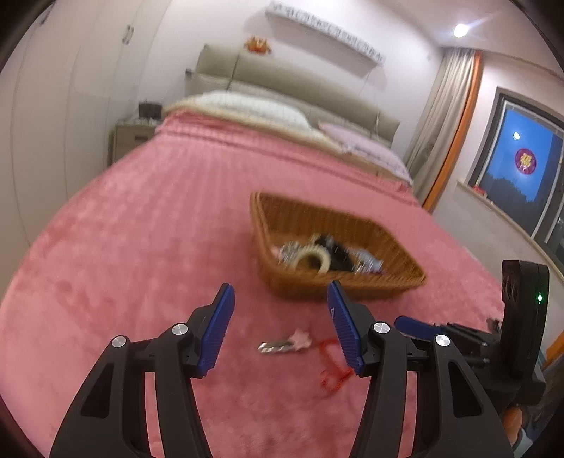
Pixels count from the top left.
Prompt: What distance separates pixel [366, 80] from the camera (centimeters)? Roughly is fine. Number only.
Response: 160

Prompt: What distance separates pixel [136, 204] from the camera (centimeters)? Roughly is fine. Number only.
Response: 30

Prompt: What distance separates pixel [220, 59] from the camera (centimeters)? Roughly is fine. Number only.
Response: 117

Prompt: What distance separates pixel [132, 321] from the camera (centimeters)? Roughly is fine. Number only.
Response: 16

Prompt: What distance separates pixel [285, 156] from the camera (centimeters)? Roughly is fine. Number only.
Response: 93

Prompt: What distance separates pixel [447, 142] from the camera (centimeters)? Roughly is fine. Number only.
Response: 158

